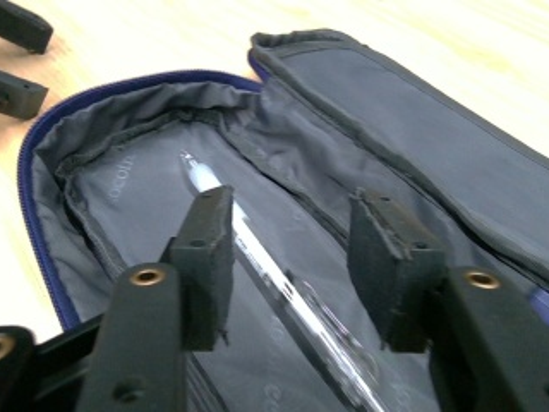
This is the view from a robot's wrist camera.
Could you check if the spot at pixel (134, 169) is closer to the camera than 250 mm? Yes
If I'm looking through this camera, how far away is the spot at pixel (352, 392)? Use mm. ~140 mm
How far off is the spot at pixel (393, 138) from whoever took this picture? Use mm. ~176 mm
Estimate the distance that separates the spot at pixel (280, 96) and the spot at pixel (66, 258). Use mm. ~124 mm
